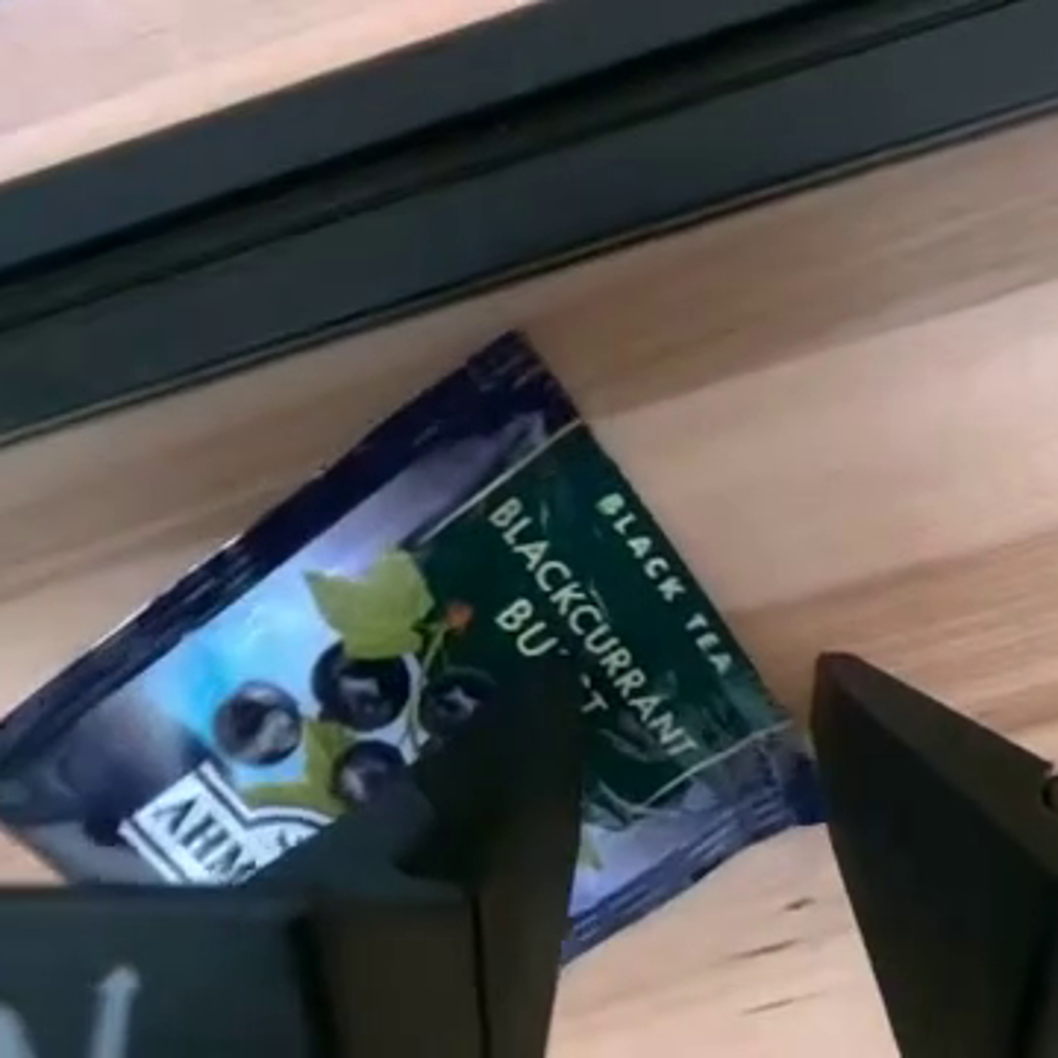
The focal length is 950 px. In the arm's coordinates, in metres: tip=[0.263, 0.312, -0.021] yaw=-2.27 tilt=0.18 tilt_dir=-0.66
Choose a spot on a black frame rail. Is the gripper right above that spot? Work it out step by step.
Black frame rail: pixel (404, 204)
Spot straight below the gripper: (704, 703)
Gap right in the picture ≈ -0.029 m
Gap up in the picture ≈ 0.051 m
Picture right, in the arm's axes = (cos(yaw), sin(yaw)) = (cos(-2.27), sin(-2.27)) = (-0.644, -0.765)
Picture up, in the arm's axes = (-sin(yaw), cos(yaw)) = (0.765, -0.644)
Move = gap right × picture right + gap up × picture up = -0.029 × (-0.644, -0.765) + 0.051 × (0.765, -0.644) = (0.058, -0.011) m
Goal = tip + move = (0.263, 0.312) + (0.058, -0.011) = (0.321, 0.301) m
Distance to move = √(0.058² + (-0.011)²) = 0.059 m
Lined up (within 0.02 m)? 0.059 ≥ 0.02, so no
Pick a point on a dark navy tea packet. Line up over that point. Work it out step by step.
Dark navy tea packet: pixel (374, 692)
Spot straight below the gripper: (704, 703)
Gap right in the picture ≈ -0.034 m
Gap up in the picture ≈ 0.005 m
Picture right, in the arm's axes = (cos(yaw), sin(yaw)) = (cos(-2.27), sin(-2.27)) = (-0.644, -0.765)
Picture up, in the arm's axes = (-sin(yaw), cos(yaw)) = (0.765, -0.644)
Move = gap right × picture right + gap up × picture up = -0.034 × (-0.644, -0.765) + 0.005 × (0.765, -0.644) = (0.026, 0.023) m
Goal = tip + move = (0.263, 0.312) + (0.026, 0.023) = (0.289, 0.335) m
Distance to move = √(0.026² + 0.023²) = 0.035 m
Already lined up (within 0.02 m)? 0.035 ≥ 0.02, so no
